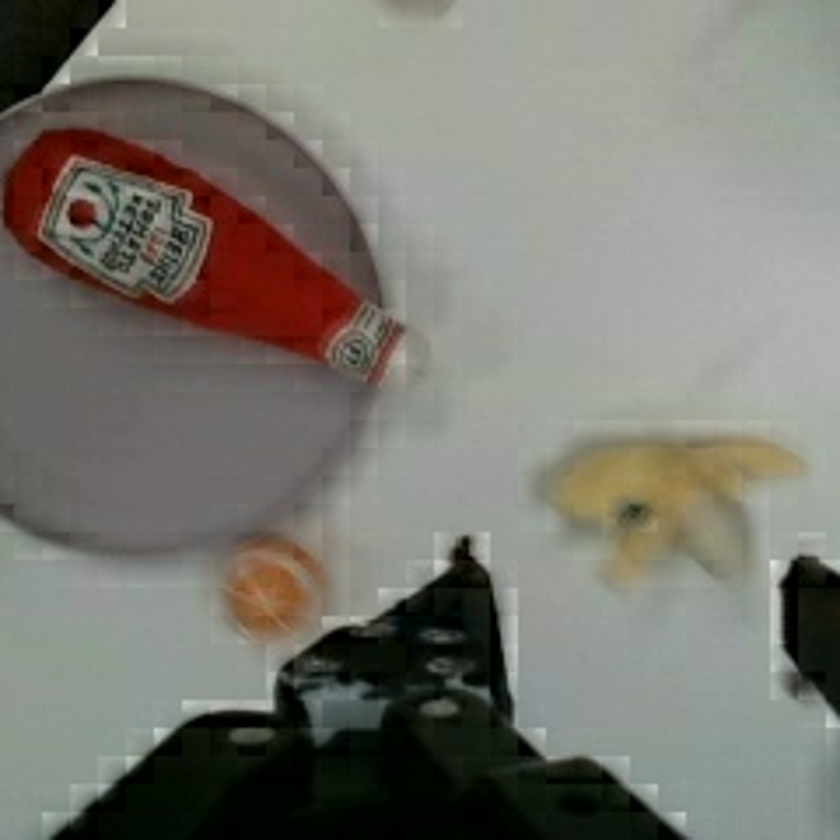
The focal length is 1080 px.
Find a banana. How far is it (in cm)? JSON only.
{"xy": [670, 495], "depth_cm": 56.8}
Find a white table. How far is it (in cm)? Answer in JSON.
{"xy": [761, 225], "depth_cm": 56.8}
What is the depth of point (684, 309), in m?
0.567
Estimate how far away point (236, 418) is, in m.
0.566
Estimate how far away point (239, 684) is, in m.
0.571
